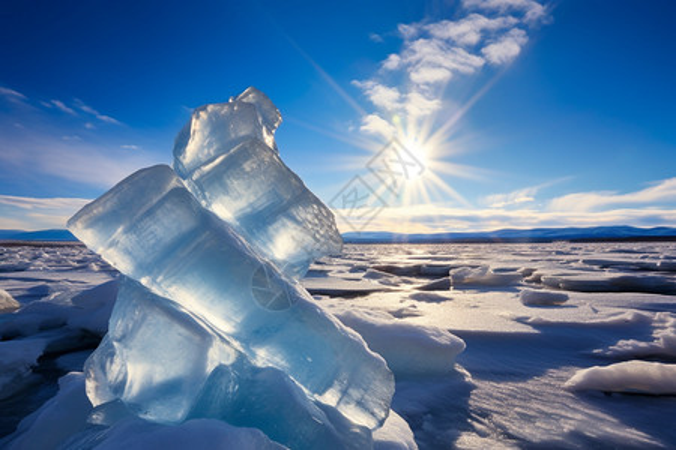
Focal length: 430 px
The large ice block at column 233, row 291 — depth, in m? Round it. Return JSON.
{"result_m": 1.3}
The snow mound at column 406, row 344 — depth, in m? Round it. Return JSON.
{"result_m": 2.0}
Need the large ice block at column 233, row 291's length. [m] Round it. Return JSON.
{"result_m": 1.1}
